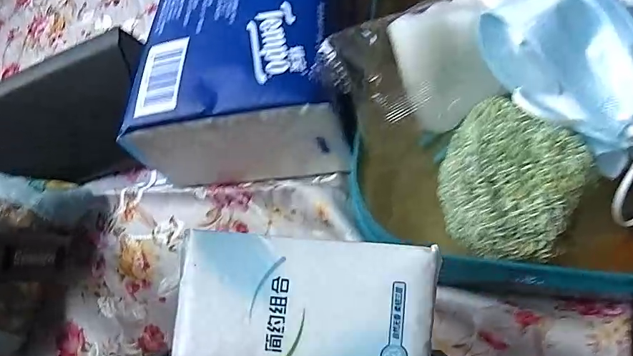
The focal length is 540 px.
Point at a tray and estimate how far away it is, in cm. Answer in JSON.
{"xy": [573, 278], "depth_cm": 17.4}
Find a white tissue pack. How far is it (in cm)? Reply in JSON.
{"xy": [305, 332], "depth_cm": 12.5}
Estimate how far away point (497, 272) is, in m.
0.18
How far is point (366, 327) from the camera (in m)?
0.12
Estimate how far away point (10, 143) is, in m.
0.29
